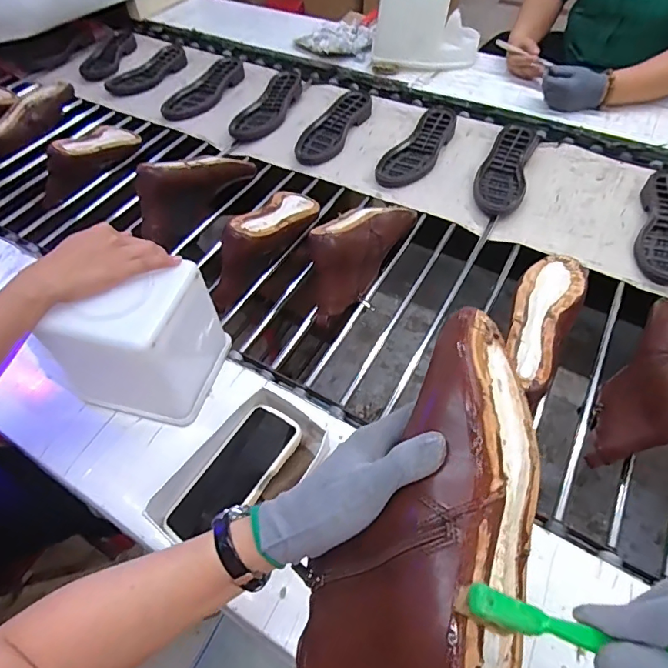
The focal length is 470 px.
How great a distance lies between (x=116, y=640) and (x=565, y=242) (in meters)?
0.840

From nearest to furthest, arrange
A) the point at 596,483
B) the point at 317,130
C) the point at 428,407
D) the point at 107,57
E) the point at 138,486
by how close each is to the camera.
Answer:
1. the point at 428,407
2. the point at 138,486
3. the point at 596,483
4. the point at 317,130
5. the point at 107,57

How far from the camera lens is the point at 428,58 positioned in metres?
1.165

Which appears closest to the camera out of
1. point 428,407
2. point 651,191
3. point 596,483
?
point 428,407

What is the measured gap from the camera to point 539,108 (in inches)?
41.51

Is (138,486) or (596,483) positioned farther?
(596,483)

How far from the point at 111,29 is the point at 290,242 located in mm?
1177

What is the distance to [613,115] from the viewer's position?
40.02 inches

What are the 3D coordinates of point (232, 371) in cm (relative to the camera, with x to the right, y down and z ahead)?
(-13.8, 5.1, 64.3)

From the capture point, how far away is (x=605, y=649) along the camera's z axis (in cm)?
22.9

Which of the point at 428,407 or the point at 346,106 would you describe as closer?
the point at 428,407

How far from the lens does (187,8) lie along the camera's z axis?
157.1 centimetres

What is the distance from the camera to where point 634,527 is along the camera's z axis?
705 mm

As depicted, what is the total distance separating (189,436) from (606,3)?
4.175 feet

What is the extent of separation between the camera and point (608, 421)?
0.593 m

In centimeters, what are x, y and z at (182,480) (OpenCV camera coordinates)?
(-16.7, 16.1, 51.9)

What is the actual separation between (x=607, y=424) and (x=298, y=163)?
0.761 metres

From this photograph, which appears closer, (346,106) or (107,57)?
(346,106)

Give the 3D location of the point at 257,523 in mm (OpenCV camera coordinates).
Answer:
(-49, 122, 305)

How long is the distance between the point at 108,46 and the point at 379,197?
1102 mm

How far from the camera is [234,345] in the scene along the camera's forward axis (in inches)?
27.60

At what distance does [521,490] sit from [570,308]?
42.5 cm

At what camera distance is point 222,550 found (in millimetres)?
309
